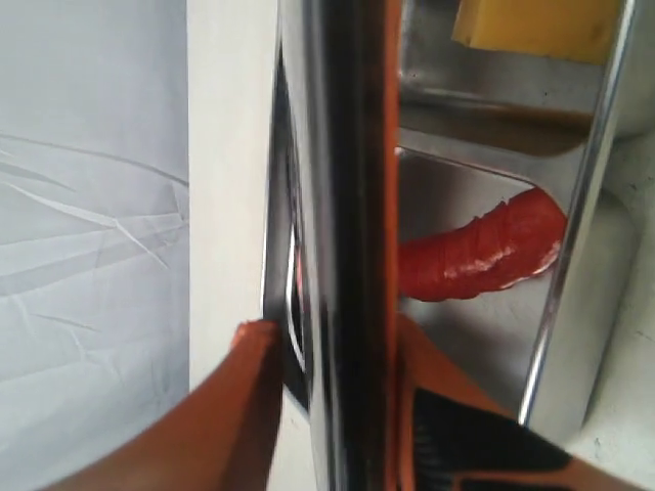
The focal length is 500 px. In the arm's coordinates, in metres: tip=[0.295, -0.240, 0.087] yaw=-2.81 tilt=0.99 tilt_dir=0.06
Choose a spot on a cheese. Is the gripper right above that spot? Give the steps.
Cheese: at (567, 30)
Where the gripper would land: (581, 291)
Gap right in the picture ≈ 0.001 m
Gap up in the picture ≈ 0.085 m
Picture right, in the arm's axes = (cos(yaw), sin(yaw)) = (cos(-2.81), sin(-2.81)) = (-0.946, -0.326)
Picture up, in the arm's axes = (-sin(yaw), cos(yaw)) = (0.326, -0.946)
Move = gap right × picture right + gap up × picture up = 0.001 × (-0.946, -0.326) + 0.085 × (0.326, -0.946) = (0.027, -0.081) m
Goal = tip + move = (0.295, -0.240) + (0.027, -0.081) = (0.322, -0.321) m
Distance to move = √(0.027² + (-0.081)²) = 0.085 m
Lined up (within 0.02 m)? 0.085 ≥ 0.02, so no
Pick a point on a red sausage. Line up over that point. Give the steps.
Red sausage: at (510, 244)
Where the gripper would land: (581, 291)
Gap right in the picture ≈ -0.013 m
Gap up in the picture ≈ 0.016 m
Picture right, in the arm's axes = (cos(yaw), sin(yaw)) = (cos(-2.81), sin(-2.81)) = (-0.946, -0.326)
Picture up, in the arm's axes = (-sin(yaw), cos(yaw)) = (0.326, -0.946)
Move = gap right × picture right + gap up × picture up = -0.013 × (-0.946, -0.326) + 0.016 × (0.326, -0.946) = (0.018, -0.011) m
Goal = tip + move = (0.295, -0.240) + (0.018, -0.011) = (0.313, -0.251) m
Distance to move = √(0.018² + (-0.011)²) = 0.021 m
Lined up to begin with (within 0.02 m)? 0.021 ≥ 0.02, so no
